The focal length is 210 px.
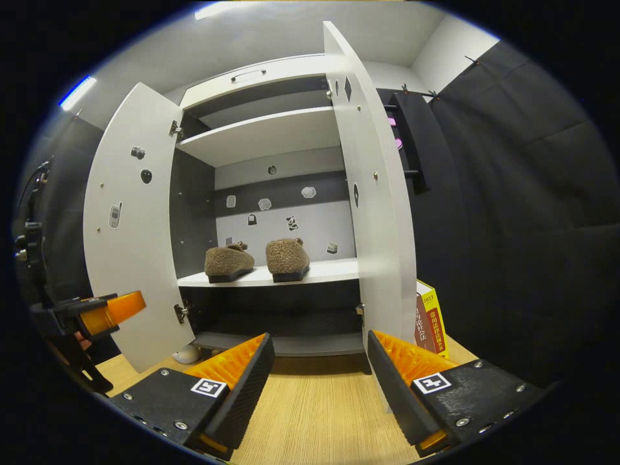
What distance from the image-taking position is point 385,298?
222mm

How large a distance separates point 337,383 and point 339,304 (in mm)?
319

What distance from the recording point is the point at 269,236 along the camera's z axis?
2.412 feet

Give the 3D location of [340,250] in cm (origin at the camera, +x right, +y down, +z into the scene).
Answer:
(10.8, 7.1, 71.5)

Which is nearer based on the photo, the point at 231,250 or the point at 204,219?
the point at 231,250

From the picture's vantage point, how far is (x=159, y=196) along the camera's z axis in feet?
1.388

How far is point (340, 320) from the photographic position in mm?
541

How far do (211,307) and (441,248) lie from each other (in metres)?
0.948

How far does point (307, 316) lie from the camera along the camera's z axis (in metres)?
0.597

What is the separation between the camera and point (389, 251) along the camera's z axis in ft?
0.645

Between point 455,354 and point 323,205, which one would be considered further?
point 323,205

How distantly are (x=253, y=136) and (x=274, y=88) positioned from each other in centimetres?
19.3

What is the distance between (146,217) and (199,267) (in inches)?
11.07

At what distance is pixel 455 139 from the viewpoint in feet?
2.425

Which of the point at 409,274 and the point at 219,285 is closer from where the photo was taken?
the point at 409,274

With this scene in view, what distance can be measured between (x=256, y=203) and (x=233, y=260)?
0.360 meters

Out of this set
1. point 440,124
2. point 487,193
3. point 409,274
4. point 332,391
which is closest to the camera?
point 409,274

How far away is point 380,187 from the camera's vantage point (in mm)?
202

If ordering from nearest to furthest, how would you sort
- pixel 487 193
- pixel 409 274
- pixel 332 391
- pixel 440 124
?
1. pixel 409 274
2. pixel 332 391
3. pixel 487 193
4. pixel 440 124

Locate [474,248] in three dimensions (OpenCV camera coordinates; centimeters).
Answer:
(76.3, 7.8, 73.1)

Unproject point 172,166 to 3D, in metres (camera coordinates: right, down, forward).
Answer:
(-0.400, -0.218, 0.473)

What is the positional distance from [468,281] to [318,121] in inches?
39.07

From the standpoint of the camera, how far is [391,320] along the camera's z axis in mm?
196
